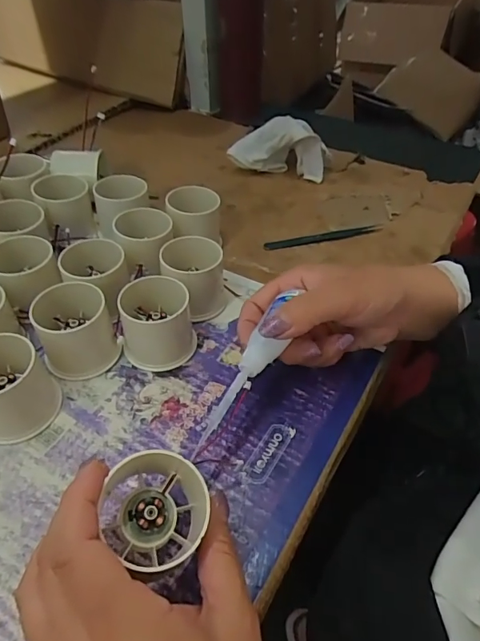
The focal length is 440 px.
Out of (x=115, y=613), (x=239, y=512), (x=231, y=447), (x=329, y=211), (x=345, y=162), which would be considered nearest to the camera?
(x=115, y=613)

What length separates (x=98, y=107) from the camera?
68.5 cm

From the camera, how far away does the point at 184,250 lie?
371 millimetres

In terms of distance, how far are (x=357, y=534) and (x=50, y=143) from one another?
57.5 centimetres

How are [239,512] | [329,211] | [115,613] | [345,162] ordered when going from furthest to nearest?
[345,162] → [329,211] → [239,512] → [115,613]

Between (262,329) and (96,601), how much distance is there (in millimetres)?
154

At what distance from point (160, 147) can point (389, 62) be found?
6.535ft

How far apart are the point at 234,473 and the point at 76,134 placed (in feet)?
1.734

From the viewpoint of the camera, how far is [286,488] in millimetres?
273

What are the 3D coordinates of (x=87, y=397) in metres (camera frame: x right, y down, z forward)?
(-0.108, 0.054, 0.316)

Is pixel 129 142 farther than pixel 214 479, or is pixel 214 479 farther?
pixel 129 142

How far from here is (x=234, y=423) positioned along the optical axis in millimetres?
304

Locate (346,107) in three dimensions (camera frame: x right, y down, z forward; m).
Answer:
(0.255, -0.511, 1.069)

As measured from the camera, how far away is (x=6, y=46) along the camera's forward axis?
0.778 meters

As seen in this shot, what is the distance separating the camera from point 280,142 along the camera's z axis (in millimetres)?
521

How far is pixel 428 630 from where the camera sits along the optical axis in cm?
28.9

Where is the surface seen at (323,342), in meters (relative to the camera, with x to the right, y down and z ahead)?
(0.055, 0.015, 0.294)

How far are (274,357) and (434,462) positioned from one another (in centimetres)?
18.6

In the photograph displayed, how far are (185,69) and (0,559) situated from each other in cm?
68.0

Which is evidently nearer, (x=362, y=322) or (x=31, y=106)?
(x=362, y=322)

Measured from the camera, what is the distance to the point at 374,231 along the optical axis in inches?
18.39

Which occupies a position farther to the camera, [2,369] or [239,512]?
[2,369]

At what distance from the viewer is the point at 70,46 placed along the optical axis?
64.5 centimetres
